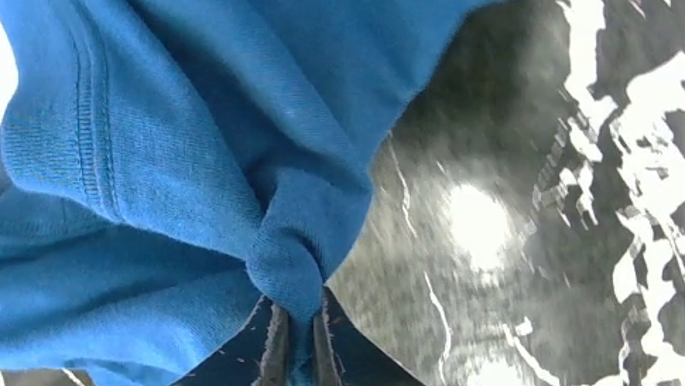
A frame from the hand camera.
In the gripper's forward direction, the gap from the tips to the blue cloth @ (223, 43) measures 6.5 centimeters.
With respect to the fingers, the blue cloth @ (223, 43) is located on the left.
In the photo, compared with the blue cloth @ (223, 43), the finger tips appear lower.
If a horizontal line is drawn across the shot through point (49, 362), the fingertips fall above it.
